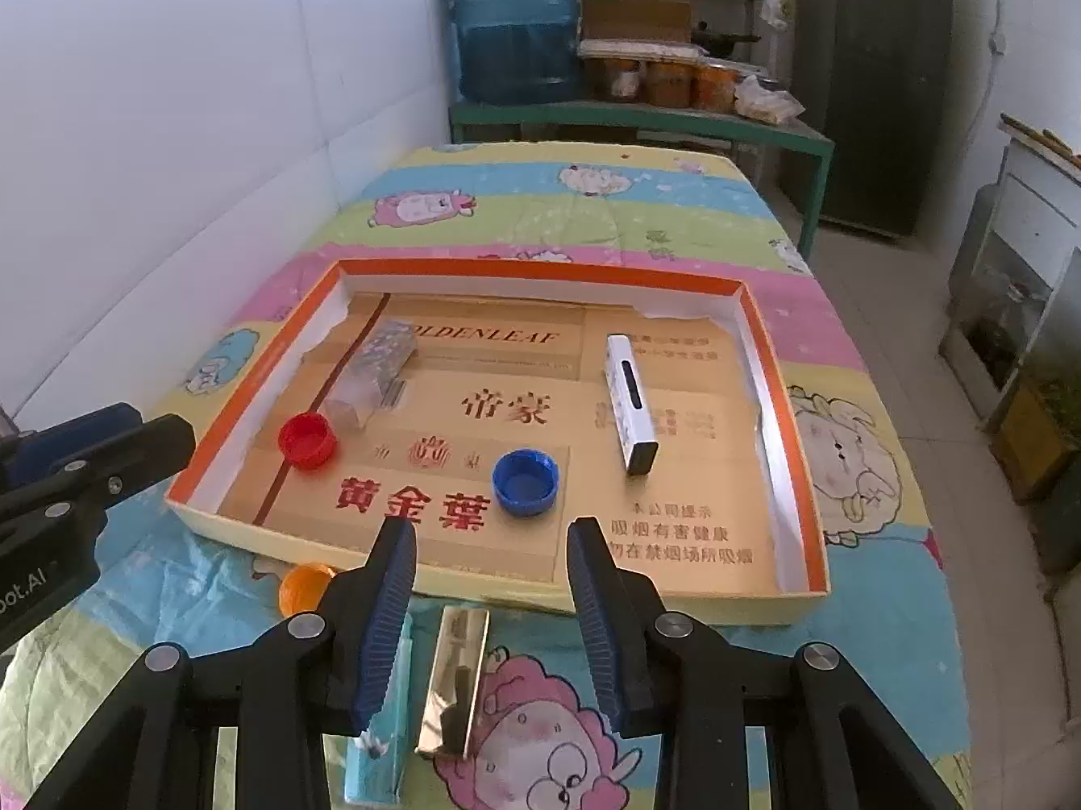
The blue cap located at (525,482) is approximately 32 mm in width.
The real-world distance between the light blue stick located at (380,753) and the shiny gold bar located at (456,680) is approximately 41 mm.
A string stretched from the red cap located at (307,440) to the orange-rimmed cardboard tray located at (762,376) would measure 261 mm.
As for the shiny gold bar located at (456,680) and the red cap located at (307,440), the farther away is the red cap.
